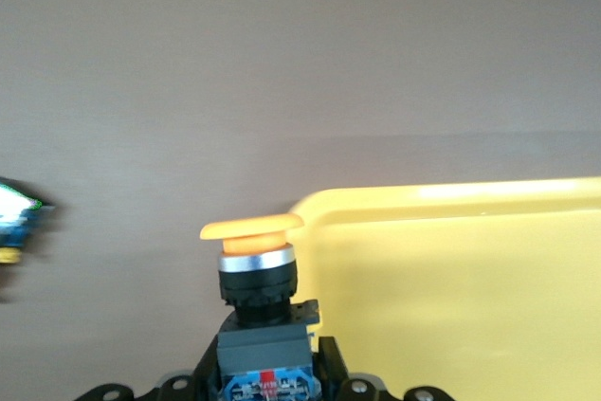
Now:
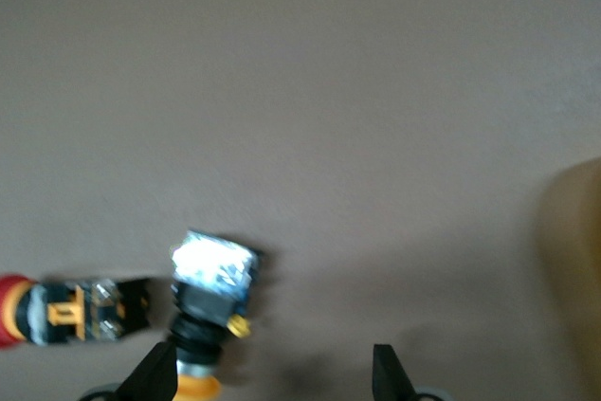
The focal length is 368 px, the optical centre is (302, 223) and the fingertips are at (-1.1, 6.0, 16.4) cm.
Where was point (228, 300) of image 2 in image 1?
[0, 232]
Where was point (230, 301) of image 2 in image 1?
[1, 233]
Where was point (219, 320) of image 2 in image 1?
out of view
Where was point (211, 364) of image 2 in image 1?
out of view
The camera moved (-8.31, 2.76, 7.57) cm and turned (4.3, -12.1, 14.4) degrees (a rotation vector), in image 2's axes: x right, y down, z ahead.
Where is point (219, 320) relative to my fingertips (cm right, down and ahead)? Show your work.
Same point in image 1: out of view, so can't triangulate
Estimated depth ≈ 17.2 cm
Right of the camera = (x − centre x) × depth ÷ focal length = (219 − 302) × 17.2 ÷ 368 = -3.9 cm
Down from the camera = (y − centre y) × depth ÷ focal length = (320 − 223) × 17.2 ÷ 368 = 4.5 cm
From the fingertips = (right, down, depth) − fingertips = (-3.9, 4.5, 17.2) − (-1.1, 6.0, 16.4) = (-2.8, -1.5, 0.8) cm
If I closed now, would that point be between the fingertips? maybe
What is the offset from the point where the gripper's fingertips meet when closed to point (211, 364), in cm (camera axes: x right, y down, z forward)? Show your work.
Same point in image 1: out of view, so can't triangulate
Estimated depth ≈ 17.5 cm
Right of the camera = (x − centre x) × depth ÷ focal length = (211 − 302) × 17.5 ÷ 368 = -4.3 cm
Down from the camera = (y − centre y) × depth ÷ focal length = (364 − 223) × 17.5 ÷ 368 = 6.7 cm
From the fingertips = (right, down, depth) − fingertips = (-4.3, 6.7, 17.5) − (-1.1, 6.0, 16.4) = (-3.2, 0.7, 1.1) cm
If I closed now, would that point be between the fingertips? maybe
